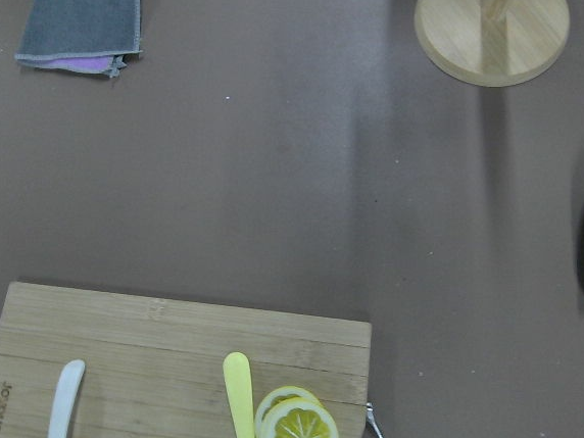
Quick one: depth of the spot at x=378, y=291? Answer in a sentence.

The estimated depth of the spot at x=378, y=291 from the camera is 41.5 cm.

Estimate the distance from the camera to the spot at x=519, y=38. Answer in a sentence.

The camera sees the spot at x=519, y=38 at a depth of 44.8 cm.

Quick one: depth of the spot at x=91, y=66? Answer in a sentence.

From the look of it, the spot at x=91, y=66 is 49.7 cm from the camera.

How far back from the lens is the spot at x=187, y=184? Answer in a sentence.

The scene depth at the spot at x=187, y=184 is 46.0 cm.

